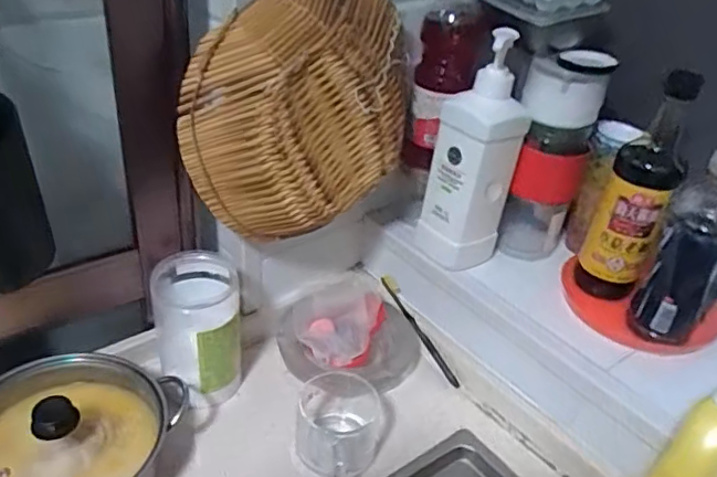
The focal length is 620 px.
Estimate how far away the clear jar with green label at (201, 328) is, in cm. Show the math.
Endpoints: (204, 250), (210, 406)
Physical span ≈ 18.6 cm
Apparent span = √((210 − 204)² + (406 − 250)²) = 156 px
Depth = focal length × physical span / apparent span = 620 × 18.6 / 156 = 73.9 cm
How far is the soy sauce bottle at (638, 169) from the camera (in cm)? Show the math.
Endpoints: (692, 70), (593, 296)
Physical span ≈ 27.7 cm
Apparent span = √((692 − 593)² + (296 − 70)²) = 247 px
Depth = focal length × physical span / apparent span = 620 × 27.7 / 247 = 69.5 cm
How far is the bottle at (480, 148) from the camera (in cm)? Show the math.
Endpoints: (513, 28), (443, 267)
Physical span ≈ 29.7 cm
Apparent span = √((513 − 443)² + (267 − 28)²) = 249 px
Depth = focal length × physical span / apparent span = 620 × 29.7 / 249 = 74.0 cm
